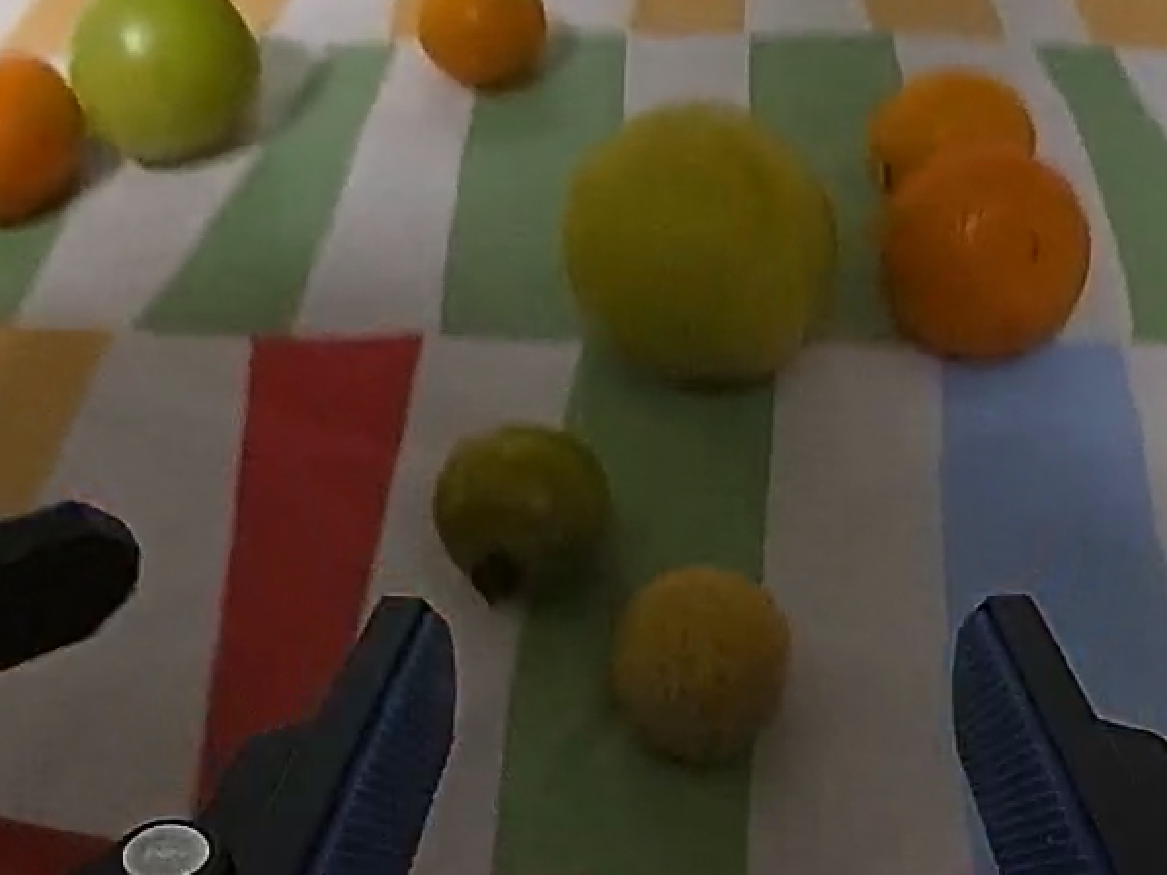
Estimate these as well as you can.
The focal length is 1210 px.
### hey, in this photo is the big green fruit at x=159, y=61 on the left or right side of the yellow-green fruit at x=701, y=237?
Left.

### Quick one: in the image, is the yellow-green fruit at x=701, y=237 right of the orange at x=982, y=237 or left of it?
Left.

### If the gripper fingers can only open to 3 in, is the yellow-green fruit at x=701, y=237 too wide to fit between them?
No.

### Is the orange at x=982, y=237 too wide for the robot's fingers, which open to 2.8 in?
No.

